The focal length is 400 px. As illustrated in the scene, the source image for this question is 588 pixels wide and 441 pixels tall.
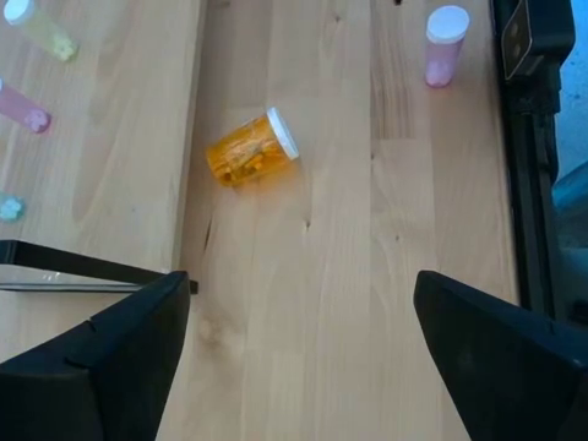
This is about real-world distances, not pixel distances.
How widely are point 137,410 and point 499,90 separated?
346 millimetres

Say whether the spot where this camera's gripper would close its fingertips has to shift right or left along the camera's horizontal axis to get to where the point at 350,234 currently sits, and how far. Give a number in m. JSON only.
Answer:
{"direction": "right", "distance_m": 0.043}

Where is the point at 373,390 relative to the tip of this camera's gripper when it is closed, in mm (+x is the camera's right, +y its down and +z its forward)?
(54, 99, 172)

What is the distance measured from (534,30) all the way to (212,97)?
10.27 inches

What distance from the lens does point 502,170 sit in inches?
12.13

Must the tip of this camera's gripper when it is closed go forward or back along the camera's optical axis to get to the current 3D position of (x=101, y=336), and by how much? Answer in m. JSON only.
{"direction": "back", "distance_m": 0.045}

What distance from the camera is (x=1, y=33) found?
48.2 cm

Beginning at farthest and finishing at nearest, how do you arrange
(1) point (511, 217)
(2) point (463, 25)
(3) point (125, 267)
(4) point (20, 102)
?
1. (4) point (20, 102)
2. (1) point (511, 217)
3. (2) point (463, 25)
4. (3) point (125, 267)

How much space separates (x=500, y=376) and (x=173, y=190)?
27.5 centimetres

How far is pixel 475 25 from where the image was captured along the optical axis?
0.35m

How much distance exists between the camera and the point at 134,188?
0.32 metres

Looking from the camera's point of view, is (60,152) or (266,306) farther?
(60,152)

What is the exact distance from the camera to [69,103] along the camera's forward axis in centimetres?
36.1

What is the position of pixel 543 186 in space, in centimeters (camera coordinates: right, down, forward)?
(17.8, -2.4, 29.7)

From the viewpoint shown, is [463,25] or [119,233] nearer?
[463,25]

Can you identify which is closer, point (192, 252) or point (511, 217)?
point (511, 217)

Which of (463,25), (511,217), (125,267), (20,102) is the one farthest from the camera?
(20,102)

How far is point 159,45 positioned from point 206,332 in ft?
0.85

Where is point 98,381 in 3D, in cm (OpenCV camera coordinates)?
(-3.0, 2.5, 5.8)

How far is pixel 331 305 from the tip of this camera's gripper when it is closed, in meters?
0.20

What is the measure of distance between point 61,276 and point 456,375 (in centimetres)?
31.3

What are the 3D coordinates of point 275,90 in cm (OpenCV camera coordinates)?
(-1.8, -12.1, 36.8)

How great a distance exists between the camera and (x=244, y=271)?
326 millimetres

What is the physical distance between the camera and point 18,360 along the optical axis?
0.186ft

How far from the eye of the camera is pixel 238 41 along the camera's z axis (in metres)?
0.39

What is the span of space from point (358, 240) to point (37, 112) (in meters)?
0.31

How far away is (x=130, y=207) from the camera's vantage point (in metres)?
0.31
